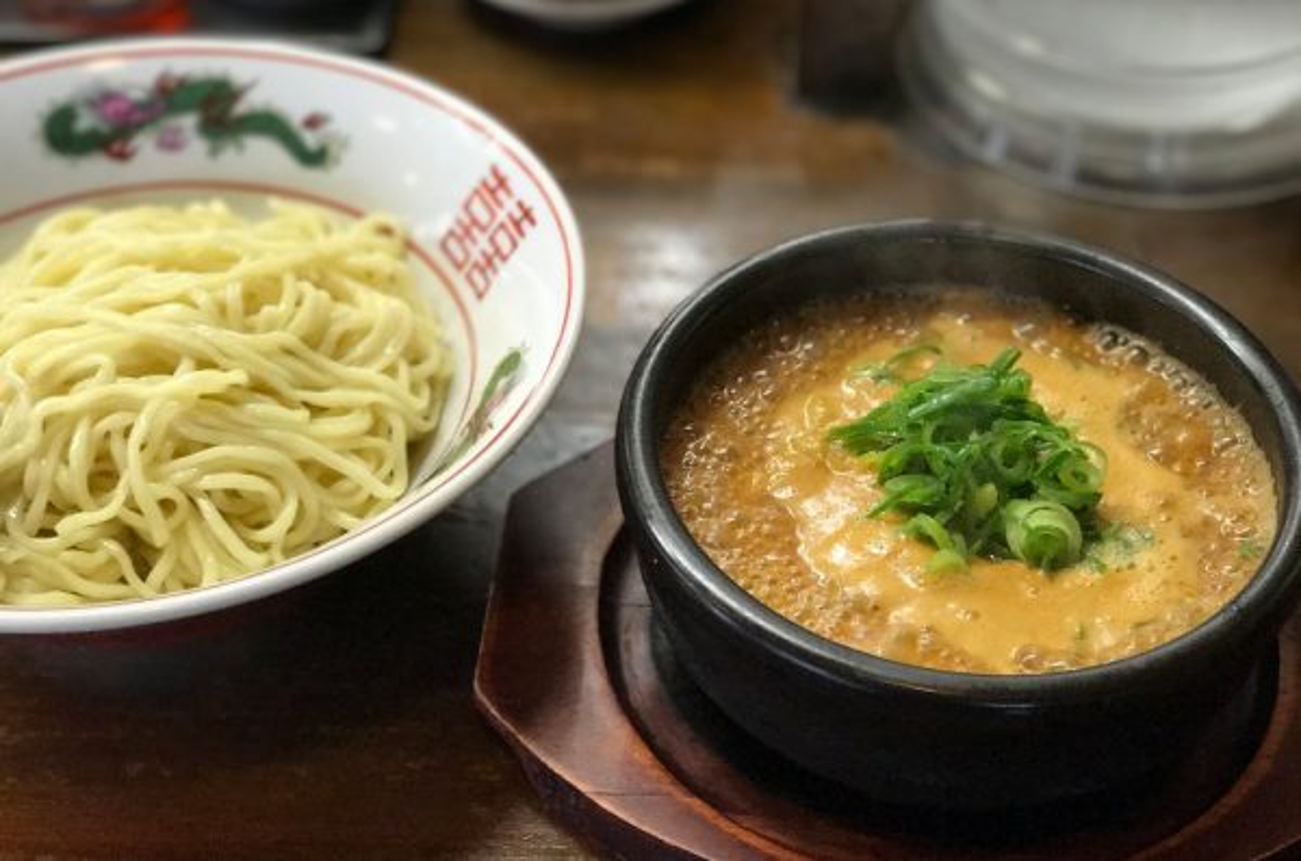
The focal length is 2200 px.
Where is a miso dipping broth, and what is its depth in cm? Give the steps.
Pixel: (970, 480)
Endpoints: (666, 441), (1273, 523)
Size in pixels = √((1273 - 666)² + (523 - 441)²) = 613 px
Real size ≈ 13.2 cm
Distance from the camera = focal length × real size / size in pixels = 2200 × 13.2 / 613 = 47.4 cm
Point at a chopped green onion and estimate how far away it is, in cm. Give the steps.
Pixel: (981, 465)
Endpoints: (874, 408), (1106, 560)
Size in pixels = √((1106 - 874)² + (560 - 408)²) = 277 px
Real size ≈ 5.9 cm
Distance from the camera = focal length × real size / size in pixels = 2200 × 5.9 / 277 = 46.9 cm
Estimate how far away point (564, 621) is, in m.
0.495
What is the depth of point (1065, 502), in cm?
46.3
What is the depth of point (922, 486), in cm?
46.4
